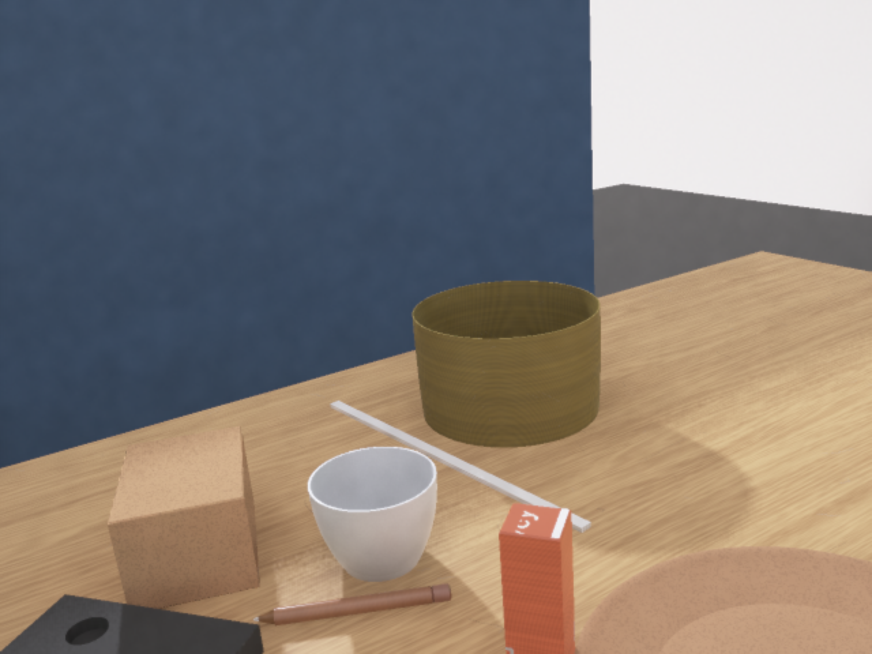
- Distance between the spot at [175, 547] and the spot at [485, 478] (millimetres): 195
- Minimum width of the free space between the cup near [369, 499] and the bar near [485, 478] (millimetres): 66
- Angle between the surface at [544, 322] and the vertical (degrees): 1
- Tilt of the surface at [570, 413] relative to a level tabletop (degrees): 88
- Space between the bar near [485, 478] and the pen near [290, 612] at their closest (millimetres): 88
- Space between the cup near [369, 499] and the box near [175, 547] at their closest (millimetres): 33
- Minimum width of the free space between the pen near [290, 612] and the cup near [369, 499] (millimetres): 14
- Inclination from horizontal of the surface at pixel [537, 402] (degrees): 89
